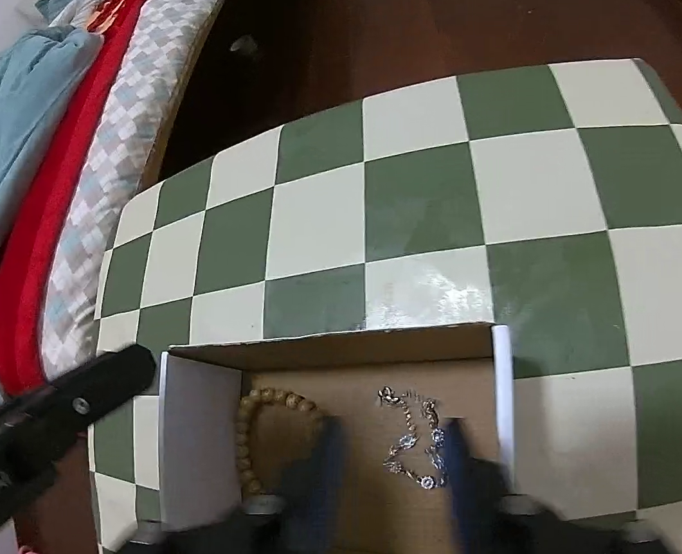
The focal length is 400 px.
Input: Estimate the camera's range to point (65, 308).
Output: That's 40.0 cm.
Input: So how far away from us is point (458, 233) in this picture?
Output: That's 23.2 cm.
Input: Quick one: point (123, 376) or point (627, 448), which is farther out from the camera?
Output: My answer is point (627, 448).
Input: From this vantage point, how far off is point (194, 276)?
Output: Estimated at 31.8 cm.
Input: Next, the distance between point (65, 308) and point (250, 412).
Output: Looks like 32.3 cm.
